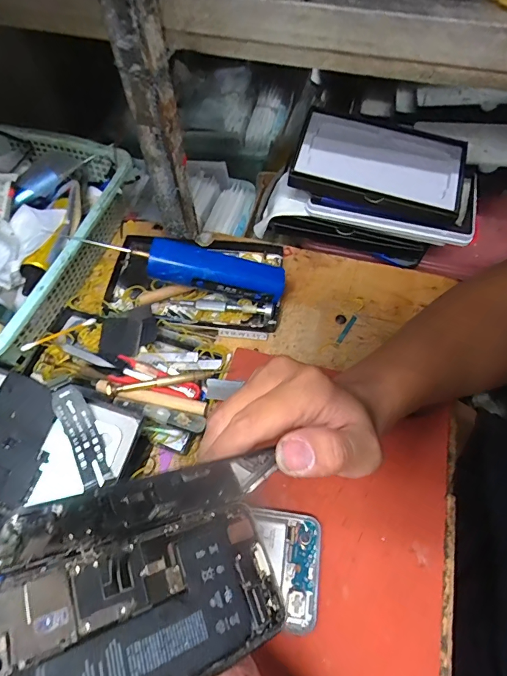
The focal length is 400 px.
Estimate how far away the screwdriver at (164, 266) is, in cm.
38.6
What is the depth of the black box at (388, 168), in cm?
43.0
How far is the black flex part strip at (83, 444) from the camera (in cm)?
31.5
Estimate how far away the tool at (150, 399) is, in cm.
35.2
